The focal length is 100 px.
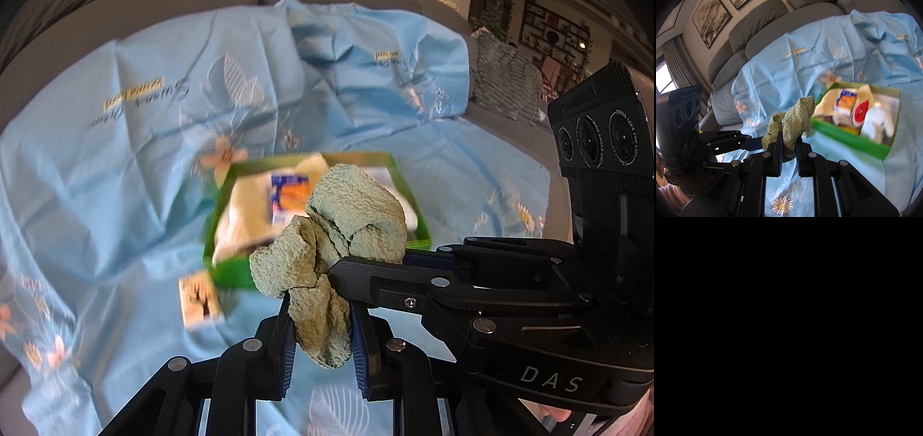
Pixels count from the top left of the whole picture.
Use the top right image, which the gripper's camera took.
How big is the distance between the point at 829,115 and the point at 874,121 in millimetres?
137

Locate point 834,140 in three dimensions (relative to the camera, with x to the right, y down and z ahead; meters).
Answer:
(0.129, 0.093, 0.272)

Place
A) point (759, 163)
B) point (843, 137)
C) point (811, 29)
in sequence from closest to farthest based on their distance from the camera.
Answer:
point (759, 163) < point (843, 137) < point (811, 29)

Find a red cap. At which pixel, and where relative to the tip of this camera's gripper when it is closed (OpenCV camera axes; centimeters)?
(860, 113), offset (16.9, -2.6, 7.5)

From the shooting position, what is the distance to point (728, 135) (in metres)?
0.13

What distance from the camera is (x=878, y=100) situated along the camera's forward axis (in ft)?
0.86

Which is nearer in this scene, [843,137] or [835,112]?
[843,137]

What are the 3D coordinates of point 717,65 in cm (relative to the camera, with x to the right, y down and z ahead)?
(-75.2, -44.4, 78.4)

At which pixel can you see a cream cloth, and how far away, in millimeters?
[828, 101], 295 millimeters

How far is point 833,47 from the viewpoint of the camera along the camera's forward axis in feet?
1.01

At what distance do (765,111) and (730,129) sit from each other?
1.429 feet

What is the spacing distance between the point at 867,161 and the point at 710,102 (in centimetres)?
153.1

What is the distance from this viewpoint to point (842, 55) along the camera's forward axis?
0.992ft

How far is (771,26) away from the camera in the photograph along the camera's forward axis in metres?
0.49

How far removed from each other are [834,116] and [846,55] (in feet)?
0.76

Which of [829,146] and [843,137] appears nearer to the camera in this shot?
[843,137]

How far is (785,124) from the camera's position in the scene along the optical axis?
107 mm

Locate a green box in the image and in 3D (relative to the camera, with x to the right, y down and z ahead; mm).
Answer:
(848, 140), at (145, 79, 219)

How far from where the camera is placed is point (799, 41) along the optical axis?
1.213 ft

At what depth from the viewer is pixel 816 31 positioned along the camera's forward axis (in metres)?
0.32
